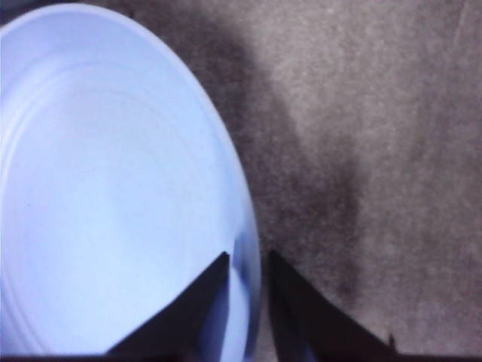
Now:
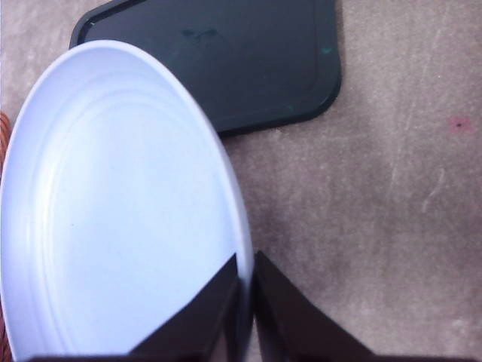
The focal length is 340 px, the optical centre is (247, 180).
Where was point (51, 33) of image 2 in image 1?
out of view
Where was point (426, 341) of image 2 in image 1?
out of view
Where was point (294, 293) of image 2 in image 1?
on the gripper
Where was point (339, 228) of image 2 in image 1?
[354, 117]
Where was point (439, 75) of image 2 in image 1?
out of view
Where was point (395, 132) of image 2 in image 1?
out of view
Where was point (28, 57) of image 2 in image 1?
out of view
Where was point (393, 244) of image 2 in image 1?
[449, 143]
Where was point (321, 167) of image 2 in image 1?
[328, 10]
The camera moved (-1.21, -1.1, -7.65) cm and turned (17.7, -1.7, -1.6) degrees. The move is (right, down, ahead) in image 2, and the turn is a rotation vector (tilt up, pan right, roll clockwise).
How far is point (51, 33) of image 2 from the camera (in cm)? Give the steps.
Match in image 1: out of view, so can't triangulate
Depth by eye ≈ 38.9 cm
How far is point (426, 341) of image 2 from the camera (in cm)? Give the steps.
Match in image 1: out of view, so can't triangulate
Depth by eye ≈ 15.7 cm
